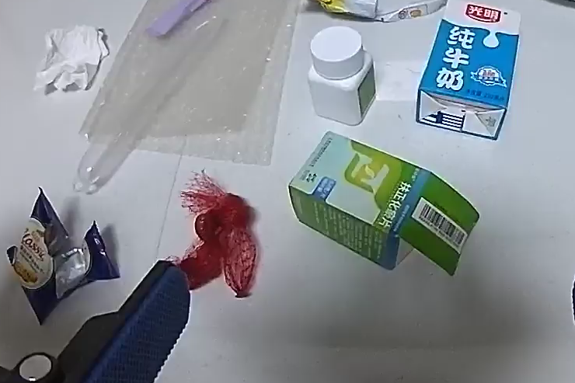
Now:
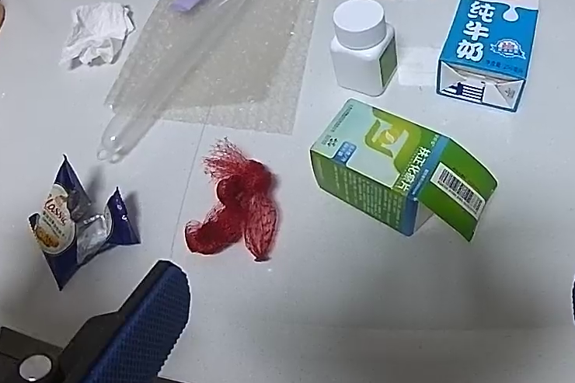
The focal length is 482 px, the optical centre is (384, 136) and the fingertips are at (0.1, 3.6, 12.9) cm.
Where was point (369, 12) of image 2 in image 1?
[347, 42]
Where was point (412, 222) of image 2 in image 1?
[393, 257]
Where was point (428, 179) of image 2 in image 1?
[409, 214]
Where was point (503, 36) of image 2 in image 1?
[483, 63]
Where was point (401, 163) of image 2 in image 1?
[381, 199]
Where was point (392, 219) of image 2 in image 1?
[373, 254]
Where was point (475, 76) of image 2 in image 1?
[456, 105]
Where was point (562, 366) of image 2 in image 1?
out of view
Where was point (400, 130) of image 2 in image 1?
[380, 164]
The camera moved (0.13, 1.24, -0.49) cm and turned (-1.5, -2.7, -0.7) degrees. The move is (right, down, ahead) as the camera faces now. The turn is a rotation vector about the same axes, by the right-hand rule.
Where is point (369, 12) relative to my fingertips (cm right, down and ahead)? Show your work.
Match in image 1: (347, 42)
Lens distortion: too large to triangulate
Estimated depth ≈ 32.8 cm
Right of the camera ≈ -1.1 cm
Down from the camera ≈ -8.7 cm
From the fingertips = (right, down, depth) − fingertips = (-1.1, -8.7, 32.8) − (0.1, 3.6, 12.9) = (-1.2, -12.3, 19.9) cm
Between the fingers? no
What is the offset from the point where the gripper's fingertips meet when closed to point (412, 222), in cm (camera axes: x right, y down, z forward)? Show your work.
Match in image 1: (393, 257)
Lens distortion: small
With the camera's turn undone = (393, 257) rotated by (1.5, 2.7, 0.7) degrees = (414, 244)
Parallax in y = 244 − 222 = 22 px
Pixels from centre = 244 − 136 = 108 px
Depth = (focal length × move down − pixels from centre × move ahead) ÷ parallax = (482 × 1.24 − 108 × (-0.49)) ÷ 22 = (597.68 − (-52.92)) ÷ 22 = 650.6 ÷ 22 = 29.6 cm
Right of the camera = (x − centre x) × depth ÷ focal length = (412 − 384) × 29.6 ÷ 482 = 1.7 cm
Down from the camera = (y − centre y) × depth ÷ focal length = (222 − 136) × 29.6 ÷ 482 = 5.3 cm
From the fingertips = (right, down, depth) − fingertips = (1.7, 5.3, 29.6) − (0.1, 3.6, 12.9) = (1.6, 1.7, 16.7) cm
Between the fingers? no
